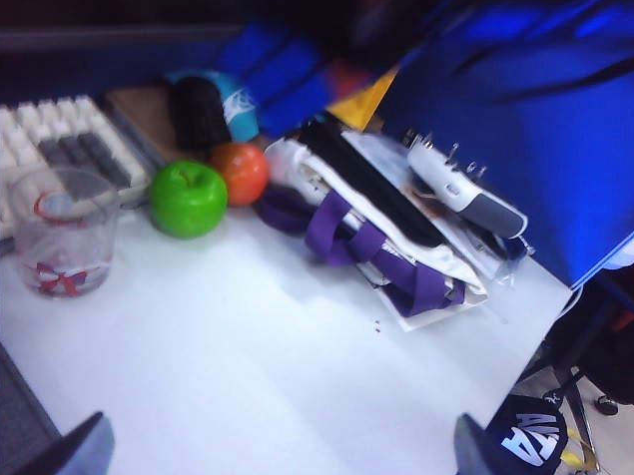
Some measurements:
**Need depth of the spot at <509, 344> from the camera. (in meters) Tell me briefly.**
The depth of the spot at <509, 344> is 0.569m.

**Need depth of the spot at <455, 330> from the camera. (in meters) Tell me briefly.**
The depth of the spot at <455, 330> is 0.552m.

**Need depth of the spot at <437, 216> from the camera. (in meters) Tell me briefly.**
The depth of the spot at <437, 216> is 0.618m.

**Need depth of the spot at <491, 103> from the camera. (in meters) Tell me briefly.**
The depth of the spot at <491, 103> is 0.686m.

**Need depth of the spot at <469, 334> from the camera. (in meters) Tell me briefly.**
The depth of the spot at <469, 334> is 0.555m.

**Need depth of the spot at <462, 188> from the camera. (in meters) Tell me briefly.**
The depth of the spot at <462, 188> is 0.579m.

